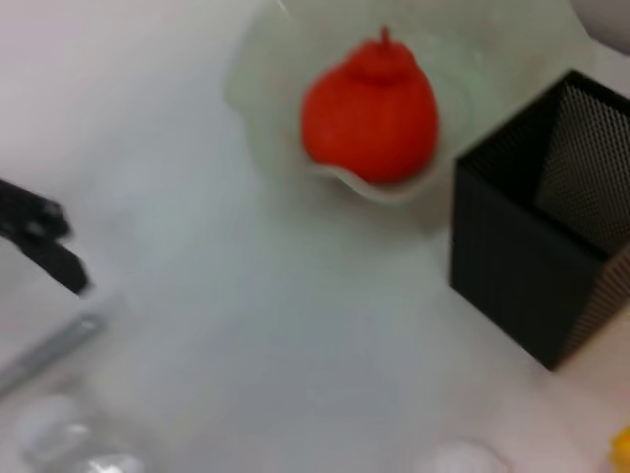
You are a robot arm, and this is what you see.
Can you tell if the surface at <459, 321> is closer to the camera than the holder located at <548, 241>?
No
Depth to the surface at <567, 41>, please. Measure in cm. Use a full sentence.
The distance from the camera to the surface at <567, 41> is 36.4 centimetres.
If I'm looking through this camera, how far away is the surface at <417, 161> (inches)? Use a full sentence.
In camera coordinates, the surface at <417, 161> has a depth of 13.8 inches.
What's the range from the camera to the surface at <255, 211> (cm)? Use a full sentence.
The surface at <255, 211> appears at a camera distance of 39.3 centimetres.
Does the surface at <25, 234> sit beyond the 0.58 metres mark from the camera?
No
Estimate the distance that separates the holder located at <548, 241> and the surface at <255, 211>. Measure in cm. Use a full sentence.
The straight-line distance between the holder located at <548, 241> and the surface at <255, 211> is 21.0 centimetres.
